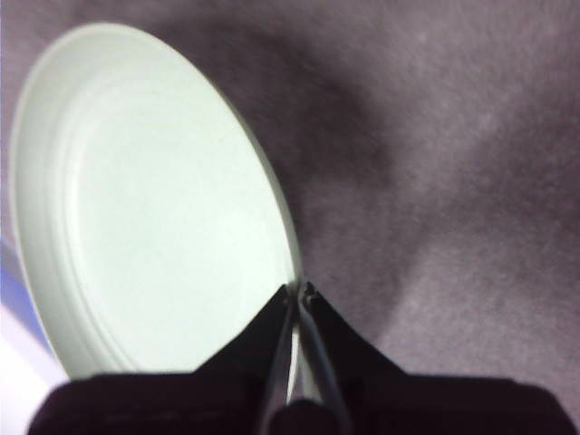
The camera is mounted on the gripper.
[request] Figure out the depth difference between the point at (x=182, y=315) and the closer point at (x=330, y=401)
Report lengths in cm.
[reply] 11.9 cm behind.
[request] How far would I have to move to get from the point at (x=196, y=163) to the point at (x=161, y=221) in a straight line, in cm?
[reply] The distance is about 4.0 cm.
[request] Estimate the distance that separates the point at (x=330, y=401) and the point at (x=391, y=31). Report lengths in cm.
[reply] roughly 13.4 cm
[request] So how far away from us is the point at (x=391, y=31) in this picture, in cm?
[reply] Around 15.6 cm.
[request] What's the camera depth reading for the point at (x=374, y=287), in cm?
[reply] Roughly 17.8 cm from the viewpoint.
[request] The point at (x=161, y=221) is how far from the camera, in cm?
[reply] 19.4 cm.
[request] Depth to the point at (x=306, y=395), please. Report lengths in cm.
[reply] Depth: 10.8 cm.
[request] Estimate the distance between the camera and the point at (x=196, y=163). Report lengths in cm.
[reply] About 17.2 cm.
